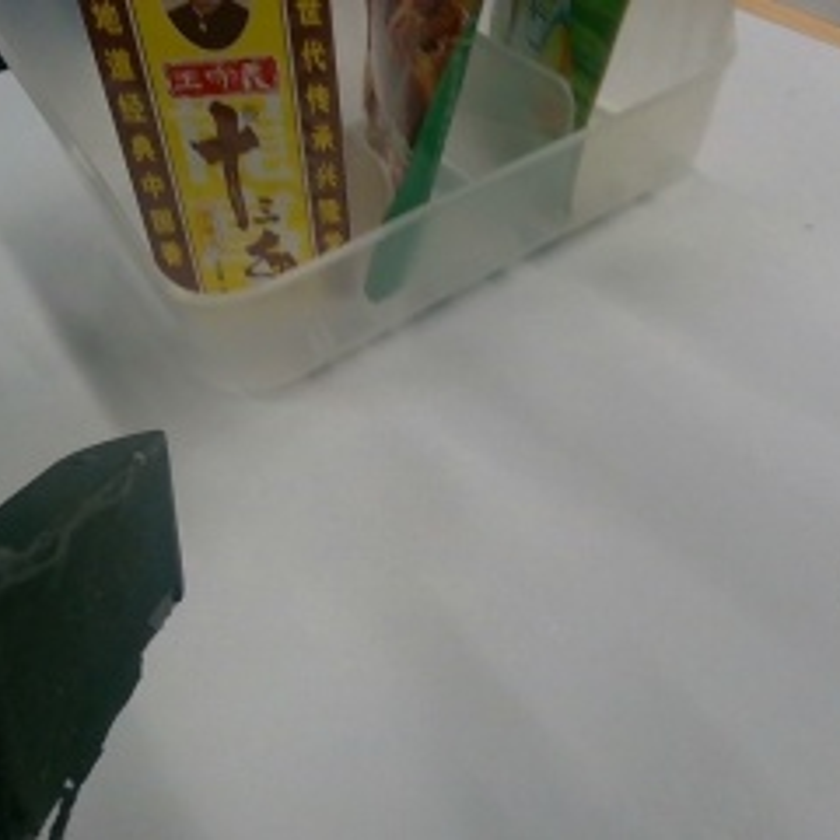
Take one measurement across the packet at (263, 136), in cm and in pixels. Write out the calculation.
True size ≈ 5.9 cm
Opposite edges: (122, 149), (342, 130)
Size in pixels = √((342 − 122)² + (149 − 130)²) = 221 px
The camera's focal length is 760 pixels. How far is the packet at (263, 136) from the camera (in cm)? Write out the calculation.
Distance = focal length × true size ÷ size in pixels = 760 × 5.9 ÷ 221 = 20.3 cm
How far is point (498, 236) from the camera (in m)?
0.258
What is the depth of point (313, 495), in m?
0.223
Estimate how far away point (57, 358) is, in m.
0.264
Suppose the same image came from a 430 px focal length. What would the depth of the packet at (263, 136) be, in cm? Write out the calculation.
Distance = focal length × true size ÷ size in pixels = 430 × 5.9 ÷ 221 = 11.5 cm
